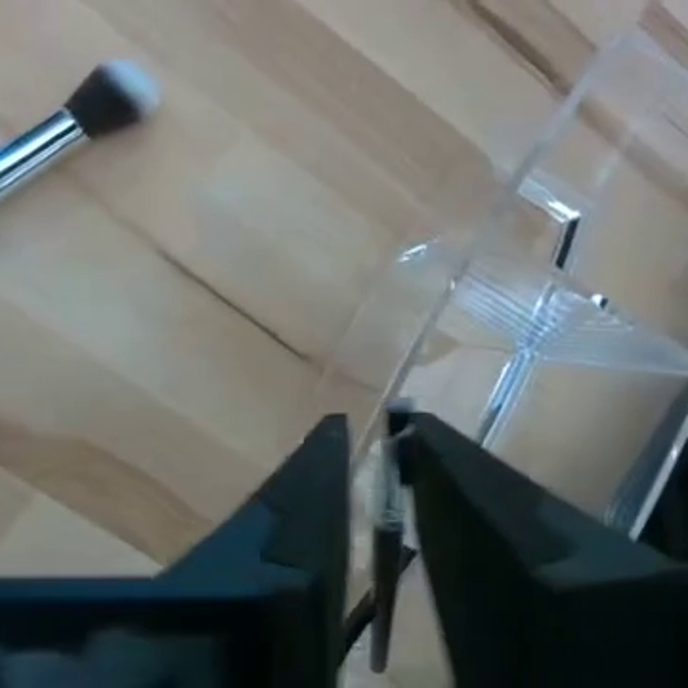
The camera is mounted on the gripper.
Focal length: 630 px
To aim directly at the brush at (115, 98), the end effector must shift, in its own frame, up.
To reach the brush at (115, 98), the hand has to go left.
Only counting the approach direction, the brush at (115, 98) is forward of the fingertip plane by 104 mm.
